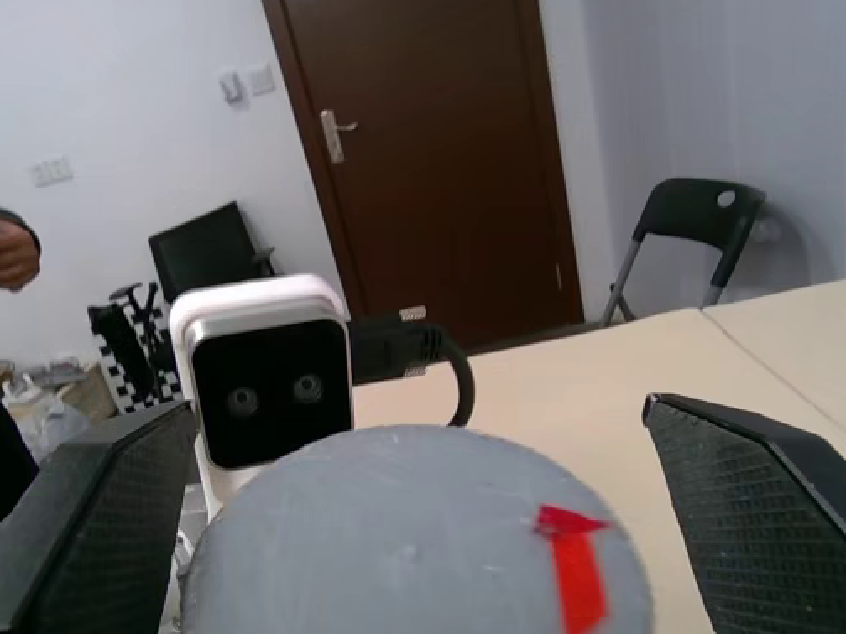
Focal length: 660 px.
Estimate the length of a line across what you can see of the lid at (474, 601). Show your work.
True size: about 5.2 cm
Edges: (185, 601), (652, 601)
Apparent size = 652 - 185 = 467 px
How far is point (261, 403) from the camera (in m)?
0.172
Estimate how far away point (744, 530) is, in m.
0.076
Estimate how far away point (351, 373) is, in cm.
18.8
